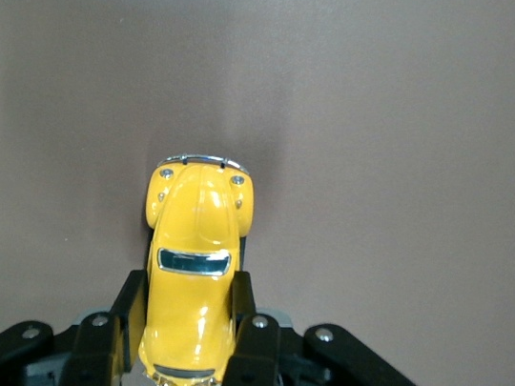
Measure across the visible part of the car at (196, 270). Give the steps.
True size ≈ 3.5 cm
Endpoints: (147, 268), (234, 272)
Size in pixels = √((234 − 147)² + (272 − 268)²) = 87 px
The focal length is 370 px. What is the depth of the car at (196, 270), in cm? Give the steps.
Depth = focal length × true size ÷ size in pixels = 370 × 3.5 ÷ 87 = 14.9 cm
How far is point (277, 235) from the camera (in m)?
0.18
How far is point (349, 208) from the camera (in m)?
0.18
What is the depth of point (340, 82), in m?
0.18
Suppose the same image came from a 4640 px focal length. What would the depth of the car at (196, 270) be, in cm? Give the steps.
Depth = focal length × true size ÷ size in pixels = 4640 × 3.5 ÷ 87 = 186.7 cm
